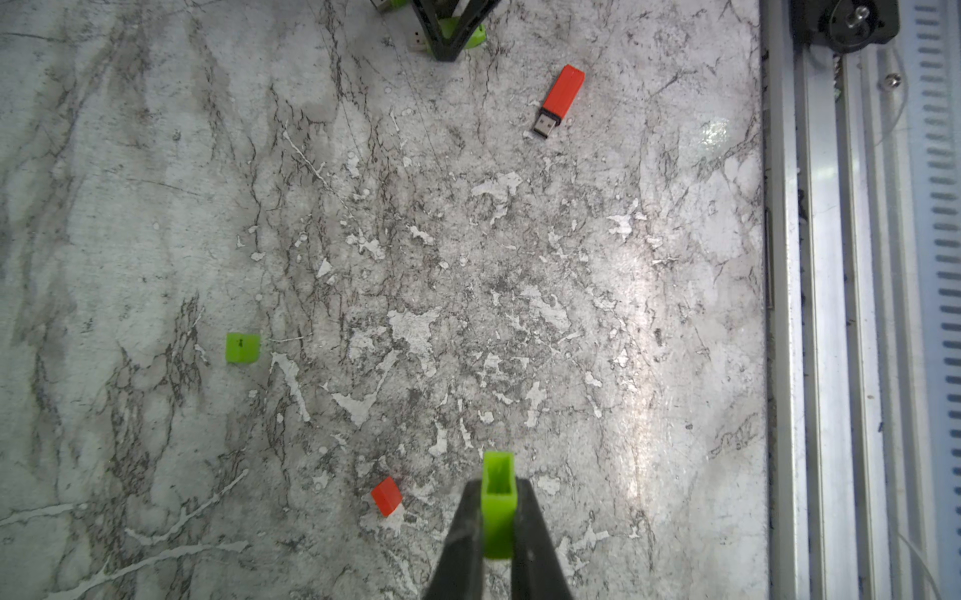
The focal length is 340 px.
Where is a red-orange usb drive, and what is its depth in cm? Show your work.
Pixel: (568, 84)
Edges: (540, 134), (576, 68)
Span in pixels = √((576 − 540)² + (134 − 68)²) = 75 px
Physical span ≈ 5.4 cm
Distance = focal length × physical span ÷ span in pixels = 340 × 5.4 ÷ 75 = 24.5 cm
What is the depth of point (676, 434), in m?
0.211
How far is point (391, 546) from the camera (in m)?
0.203
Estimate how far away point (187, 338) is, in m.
0.219
